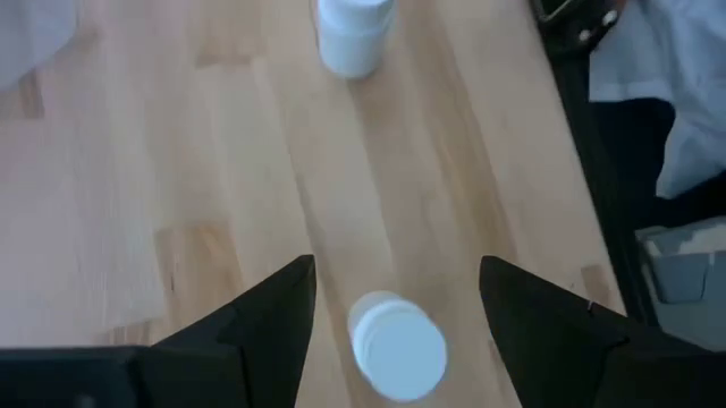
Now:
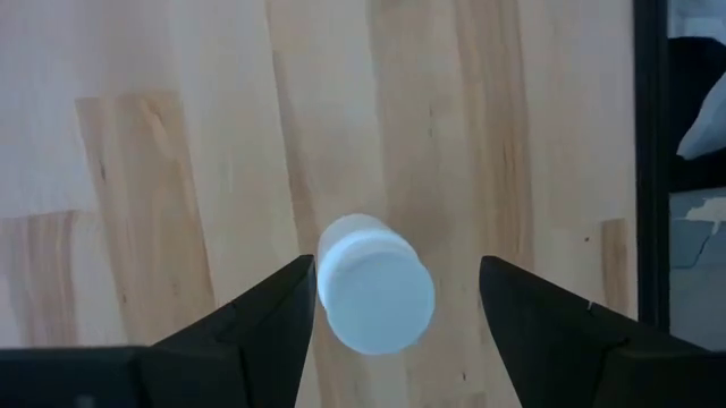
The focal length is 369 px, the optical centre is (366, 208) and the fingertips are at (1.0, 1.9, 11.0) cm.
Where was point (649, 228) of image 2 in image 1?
[622, 267]
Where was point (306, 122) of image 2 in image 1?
[326, 224]
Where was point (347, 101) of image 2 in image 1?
[355, 203]
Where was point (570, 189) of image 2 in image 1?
[547, 244]
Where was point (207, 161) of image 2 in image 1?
[251, 265]
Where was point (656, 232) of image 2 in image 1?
[629, 270]
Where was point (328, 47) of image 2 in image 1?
[336, 165]
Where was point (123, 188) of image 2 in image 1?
[187, 297]
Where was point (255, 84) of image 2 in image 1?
[284, 201]
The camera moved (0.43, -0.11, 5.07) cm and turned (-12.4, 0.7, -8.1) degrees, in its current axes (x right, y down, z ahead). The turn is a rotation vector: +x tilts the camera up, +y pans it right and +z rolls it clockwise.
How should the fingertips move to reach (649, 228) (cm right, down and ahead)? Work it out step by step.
Same point in image 1: (622, 267)
Lens distortion: small
Corrected for the turn = (622, 267) rotated by (12.4, -0.7, 8.1) degrees = (605, 221)
Shift in x = 605 - 649 = -44 px
Pixels from centre = 605 - 366 = 239 px
Depth = (focal length * move right - pixels from centre * move ahead) / shift = (369 * 0.43 - 239 * 5.07) / (-44) = (158.67 - 1211.73) / (-44) = -1053.06 / (-44) = 23.9 cm
Right of the camera ~ 18.6 cm
Down from the camera ~ 1.3 cm
Offset = (right, down, depth) - fingertips = (18.6, 1.3, 23.9) - (1.0, 1.9, 11.0) = (17.6, -0.6, 12.9) cm
Between the fingers? no
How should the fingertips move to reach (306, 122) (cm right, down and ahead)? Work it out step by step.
Same point in image 1: (326, 224)
Lens distortion: small
Corrected for the turn = (326, 224) rotated by (12.4, -0.7, 8.1) degrees = (325, 137)
Shift in x = 325 - 306 = 19 px
Pixels from centre = 325 - 366 = -41 px
Depth = (focal length * move right - pixels from centre * move ahead) / shift = (369 * 0.43 - (-41) * 5.07) / 19 = (158.67 - (-207.87)) / 19 = 366.54 / 19 = 19.3 cm
Right of the camera = (x - centre x) * depth / focal length = (306 - 366) * 19.3 / 369 = -3.1 cm
Down from the camera = (y - centre y) * depth / focal length = (122 - 208) * 19.3 / 369 = -4.5 cm
Offset = (right, down, depth) - fingertips = (-3.1, -4.5, 19.3) - (1.0, 1.9, 11.0) = (-4.1, -6.4, 8.3) cm
Between the fingers? no
